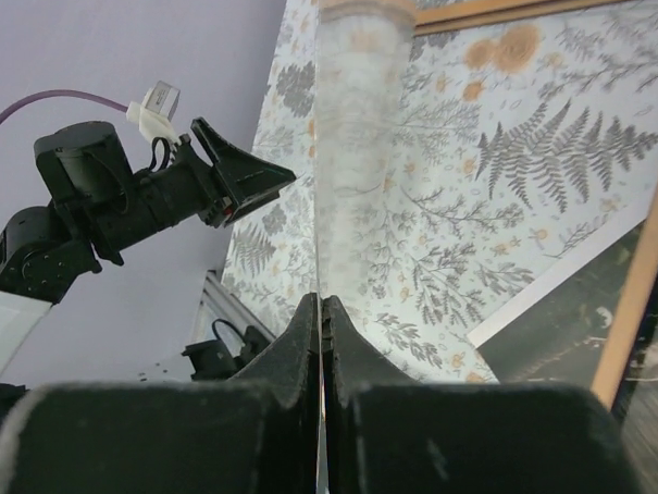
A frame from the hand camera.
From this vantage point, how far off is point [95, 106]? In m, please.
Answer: Around 0.689 meters
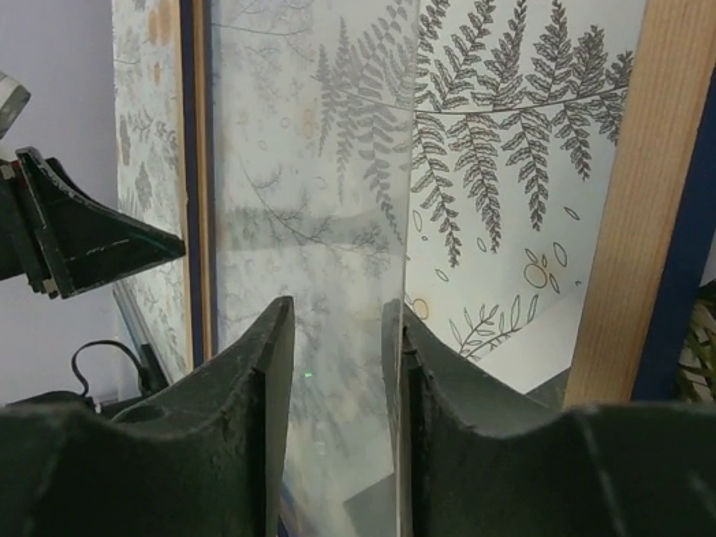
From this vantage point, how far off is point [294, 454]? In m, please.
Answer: Around 0.321 meters
